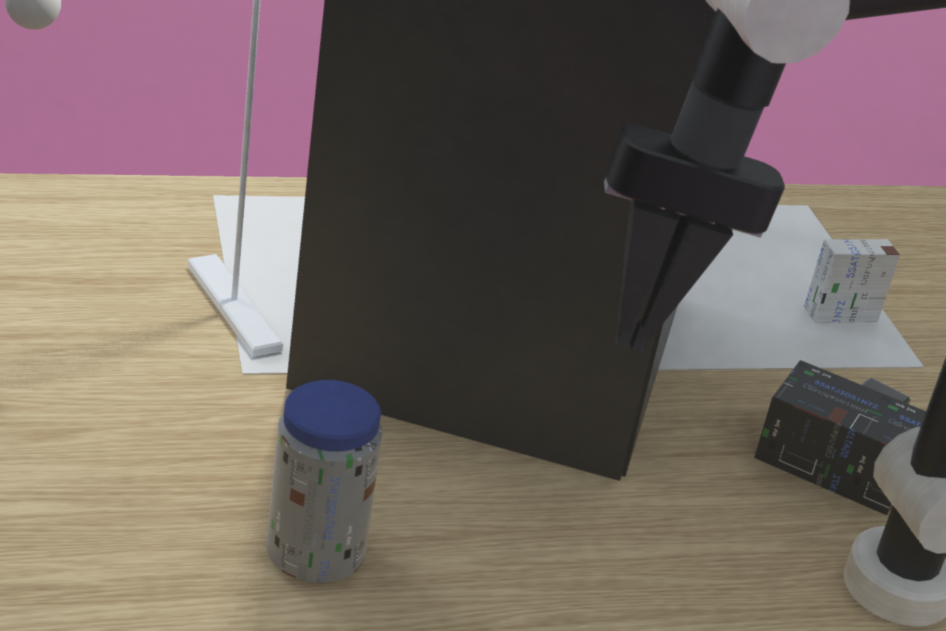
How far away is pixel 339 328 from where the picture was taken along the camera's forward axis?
144.3 centimetres

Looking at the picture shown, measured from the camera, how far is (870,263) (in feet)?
5.52

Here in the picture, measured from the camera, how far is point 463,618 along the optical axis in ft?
4.21

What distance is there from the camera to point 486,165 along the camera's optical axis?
1.32m

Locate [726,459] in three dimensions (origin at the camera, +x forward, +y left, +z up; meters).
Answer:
(1.500, -0.228, -0.129)

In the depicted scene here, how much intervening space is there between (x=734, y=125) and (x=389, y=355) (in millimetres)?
489

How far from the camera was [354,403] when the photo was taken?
4.095 ft

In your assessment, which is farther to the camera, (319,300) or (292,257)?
(292,257)

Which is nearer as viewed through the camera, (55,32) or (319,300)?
(319,300)

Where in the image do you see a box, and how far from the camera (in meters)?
(851, 281), 1.690 meters

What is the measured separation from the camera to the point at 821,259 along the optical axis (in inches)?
66.70

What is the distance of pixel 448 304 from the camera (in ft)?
4.60

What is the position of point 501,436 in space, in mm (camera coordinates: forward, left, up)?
(1457, -25, -105)

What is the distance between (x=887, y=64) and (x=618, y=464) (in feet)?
11.56

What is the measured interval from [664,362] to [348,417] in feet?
1.55

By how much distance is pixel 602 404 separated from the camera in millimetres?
1413

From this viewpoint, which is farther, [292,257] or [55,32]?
[55,32]

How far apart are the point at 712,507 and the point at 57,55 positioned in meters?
2.96
